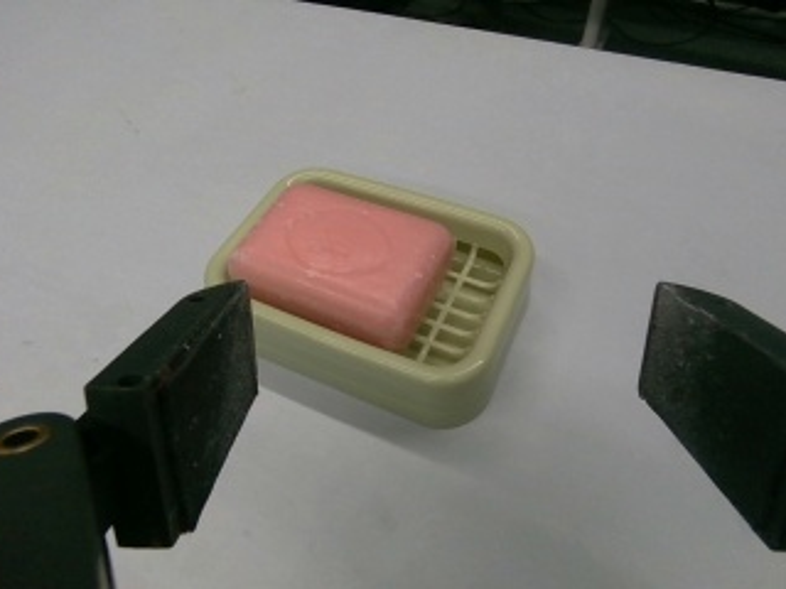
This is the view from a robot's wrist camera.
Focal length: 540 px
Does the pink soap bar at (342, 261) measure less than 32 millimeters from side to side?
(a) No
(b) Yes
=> (a)
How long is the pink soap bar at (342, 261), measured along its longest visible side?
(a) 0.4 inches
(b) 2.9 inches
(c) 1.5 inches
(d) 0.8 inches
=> (b)
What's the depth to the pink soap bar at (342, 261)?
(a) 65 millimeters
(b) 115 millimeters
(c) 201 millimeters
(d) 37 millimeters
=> (c)
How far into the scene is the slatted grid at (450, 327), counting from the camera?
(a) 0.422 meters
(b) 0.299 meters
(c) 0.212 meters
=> (c)
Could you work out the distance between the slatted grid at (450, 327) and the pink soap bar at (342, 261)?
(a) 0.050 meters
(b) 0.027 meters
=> (a)
